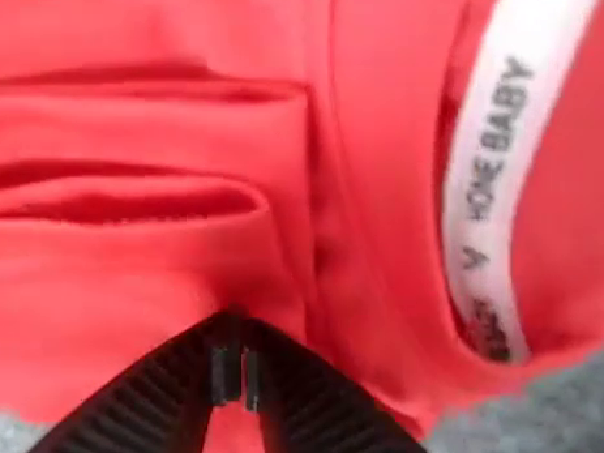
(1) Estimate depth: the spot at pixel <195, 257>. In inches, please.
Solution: Depth: 4.7 inches.
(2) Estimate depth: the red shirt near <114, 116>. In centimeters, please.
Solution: Estimated at 10.6 centimeters.
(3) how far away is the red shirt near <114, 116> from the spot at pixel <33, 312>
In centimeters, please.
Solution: About 4.9 centimeters apart.
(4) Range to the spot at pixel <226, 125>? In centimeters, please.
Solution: I'd say 10.6 centimeters.
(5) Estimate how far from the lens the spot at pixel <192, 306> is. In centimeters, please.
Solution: Close to 12.5 centimeters.
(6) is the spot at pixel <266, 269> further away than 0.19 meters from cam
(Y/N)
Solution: N
